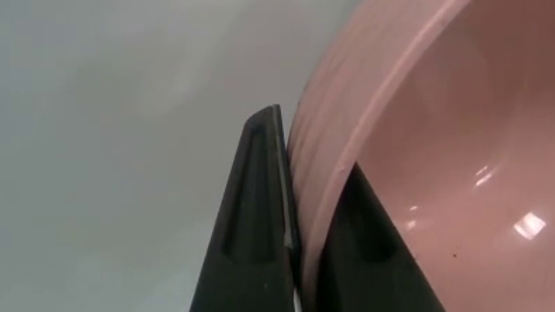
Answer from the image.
For the spot at (x=523, y=118) and the spot at (x=193, y=186), which is farther from the camera? The spot at (x=193, y=186).
Is the bowl at (x=498, y=142) more than 0.2 m from where the picture was taken? Yes or no? No.
The spot at (x=80, y=260) is how far from the camera? Measure in m. 0.174 m.
Tell me if the spot at (x=252, y=13) is nearer to the camera than 0.2 m. Yes or no? Yes.
From the camera, how far is the spot at (x=434, y=138)? Measure in m. 0.150 m.
Give me the range from the camera to the spot at (x=413, y=160). Measure in m. 0.150 m.
